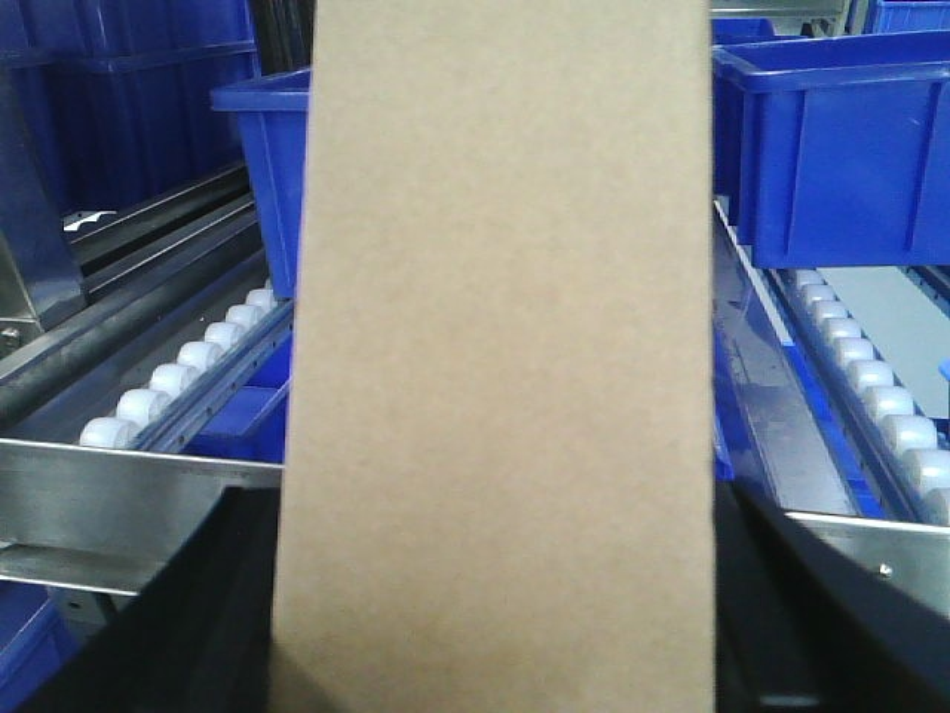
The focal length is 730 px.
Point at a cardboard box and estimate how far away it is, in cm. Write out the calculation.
Position in the image: (498, 342)
Opposite edges: (294, 356), (710, 356)
Apparent size = 710 - 294 = 416 px
Real size ~ 4.8 cm
Distance from the camera = focal length * real size / apparent size = 730 * 4.8 / 416 = 8.4 cm
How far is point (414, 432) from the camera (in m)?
0.09
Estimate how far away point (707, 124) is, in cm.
8.8
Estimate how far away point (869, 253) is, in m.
0.64
